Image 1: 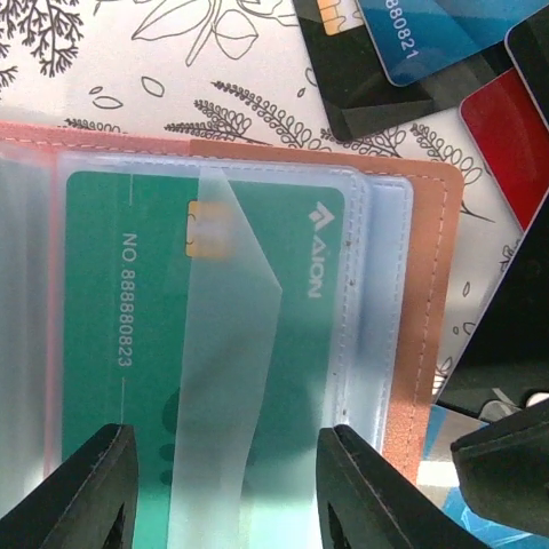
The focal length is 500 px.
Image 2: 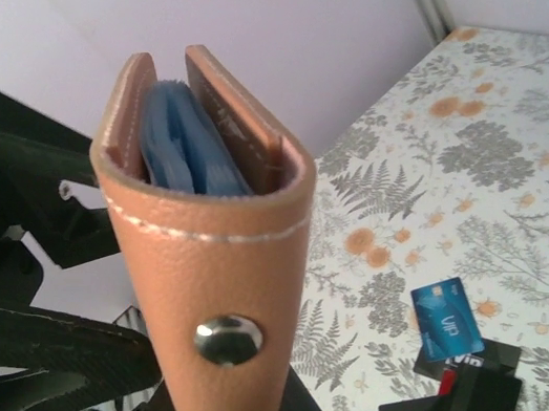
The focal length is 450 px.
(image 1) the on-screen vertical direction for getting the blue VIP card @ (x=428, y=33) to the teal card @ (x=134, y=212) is down
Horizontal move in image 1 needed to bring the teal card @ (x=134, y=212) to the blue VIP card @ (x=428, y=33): right.
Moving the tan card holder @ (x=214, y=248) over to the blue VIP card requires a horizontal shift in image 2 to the right.
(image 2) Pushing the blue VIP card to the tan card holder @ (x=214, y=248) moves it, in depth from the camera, closer
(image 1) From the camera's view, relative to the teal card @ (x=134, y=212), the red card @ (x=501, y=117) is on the right.
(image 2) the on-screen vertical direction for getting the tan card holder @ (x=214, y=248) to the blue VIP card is down
